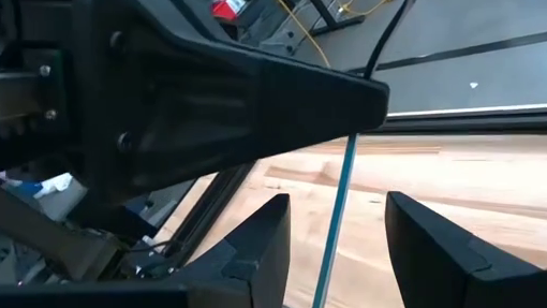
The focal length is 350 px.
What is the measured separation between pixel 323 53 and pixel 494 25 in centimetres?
152.9

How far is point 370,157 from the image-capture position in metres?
0.49

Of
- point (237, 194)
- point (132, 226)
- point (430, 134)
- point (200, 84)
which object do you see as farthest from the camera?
point (132, 226)

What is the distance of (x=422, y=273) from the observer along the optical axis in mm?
74

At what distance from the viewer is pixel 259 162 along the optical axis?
69.1 cm

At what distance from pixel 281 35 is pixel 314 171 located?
3.41 m

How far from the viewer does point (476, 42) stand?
1837mm

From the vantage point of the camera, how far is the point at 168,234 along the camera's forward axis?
74.1cm

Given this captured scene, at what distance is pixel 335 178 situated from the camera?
1.658ft

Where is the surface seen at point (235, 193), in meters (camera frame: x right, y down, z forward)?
(-0.071, 0.075, 0.673)

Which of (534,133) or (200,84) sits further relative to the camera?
(534,133)

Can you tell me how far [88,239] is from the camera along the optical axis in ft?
1.75

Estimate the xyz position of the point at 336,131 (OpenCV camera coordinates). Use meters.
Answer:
(0.018, -0.006, 0.096)

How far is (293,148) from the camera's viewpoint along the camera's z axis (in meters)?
0.10

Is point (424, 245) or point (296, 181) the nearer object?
point (424, 245)

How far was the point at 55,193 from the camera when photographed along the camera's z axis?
0.97m

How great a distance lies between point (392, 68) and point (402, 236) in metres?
2.35

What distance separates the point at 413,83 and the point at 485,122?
175.6cm

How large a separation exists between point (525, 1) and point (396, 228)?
7.734 ft

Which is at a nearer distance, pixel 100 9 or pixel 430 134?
pixel 100 9

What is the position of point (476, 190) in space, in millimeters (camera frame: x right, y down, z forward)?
(211, 38, 343)

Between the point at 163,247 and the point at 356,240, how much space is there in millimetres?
412

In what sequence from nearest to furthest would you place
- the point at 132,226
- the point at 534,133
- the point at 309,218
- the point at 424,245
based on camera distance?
the point at 424,245 → the point at 534,133 → the point at 309,218 → the point at 132,226
